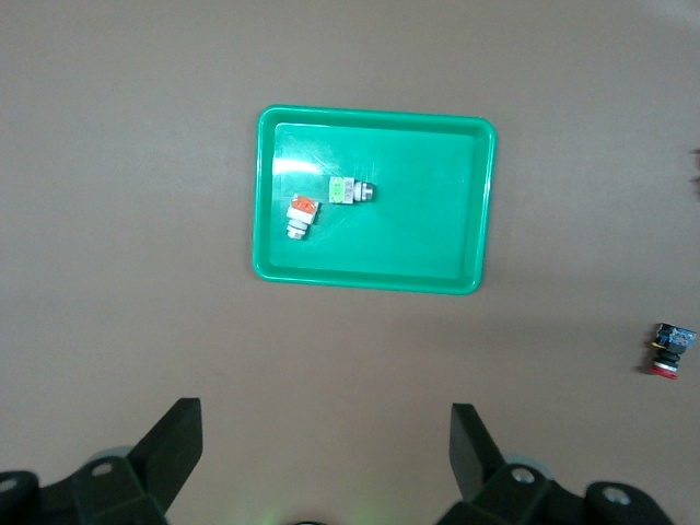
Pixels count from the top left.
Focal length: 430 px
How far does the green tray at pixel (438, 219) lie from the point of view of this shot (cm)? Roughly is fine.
63 cm

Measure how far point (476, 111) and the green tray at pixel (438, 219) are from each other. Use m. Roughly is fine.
0.16 m

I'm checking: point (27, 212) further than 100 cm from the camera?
No

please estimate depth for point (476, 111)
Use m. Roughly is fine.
0.61 m

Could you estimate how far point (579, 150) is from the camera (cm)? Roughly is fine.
62 cm

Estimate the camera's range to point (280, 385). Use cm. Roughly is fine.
67 cm

